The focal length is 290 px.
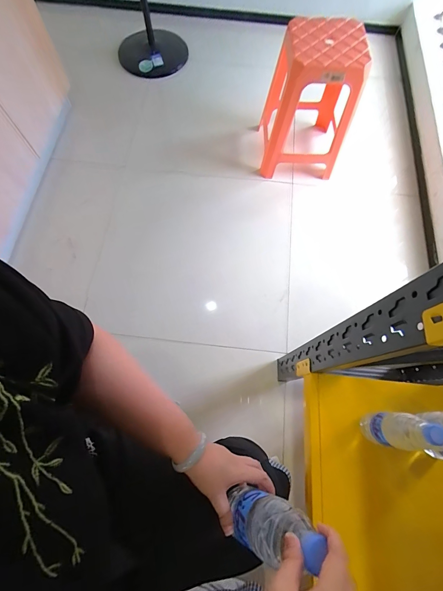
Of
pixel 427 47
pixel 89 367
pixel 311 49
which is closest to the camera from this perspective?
pixel 89 367

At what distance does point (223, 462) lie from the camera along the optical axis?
0.396m

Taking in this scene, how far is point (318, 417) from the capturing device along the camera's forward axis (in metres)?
0.664

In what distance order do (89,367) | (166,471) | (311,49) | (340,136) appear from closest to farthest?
(89,367), (166,471), (311,49), (340,136)

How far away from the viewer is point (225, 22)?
0.976m

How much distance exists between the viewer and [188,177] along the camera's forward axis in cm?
135.7

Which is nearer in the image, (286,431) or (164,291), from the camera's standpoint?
(286,431)

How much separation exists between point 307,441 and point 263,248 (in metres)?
0.991

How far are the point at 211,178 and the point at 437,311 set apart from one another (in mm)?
1245

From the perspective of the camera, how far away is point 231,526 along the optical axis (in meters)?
0.375

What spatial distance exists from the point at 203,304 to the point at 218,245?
336 mm

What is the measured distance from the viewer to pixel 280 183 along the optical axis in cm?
129.5

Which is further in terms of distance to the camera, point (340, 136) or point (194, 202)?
point (194, 202)

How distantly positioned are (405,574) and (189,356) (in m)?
0.797

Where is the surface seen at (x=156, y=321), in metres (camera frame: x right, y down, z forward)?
(-0.359, 0.142, 1.578)

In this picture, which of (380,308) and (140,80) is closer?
(380,308)

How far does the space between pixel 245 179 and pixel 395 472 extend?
1209 millimetres

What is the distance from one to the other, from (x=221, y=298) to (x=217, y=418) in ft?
2.296

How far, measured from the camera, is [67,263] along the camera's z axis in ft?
4.625

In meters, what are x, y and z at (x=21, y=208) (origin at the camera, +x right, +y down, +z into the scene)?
(-0.888, -0.386, 1.267)

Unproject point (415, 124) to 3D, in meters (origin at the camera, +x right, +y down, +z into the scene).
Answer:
(1.005, -0.886, 1.480)

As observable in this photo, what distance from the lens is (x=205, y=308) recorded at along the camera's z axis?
159.1cm

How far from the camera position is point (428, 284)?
1.027 ft
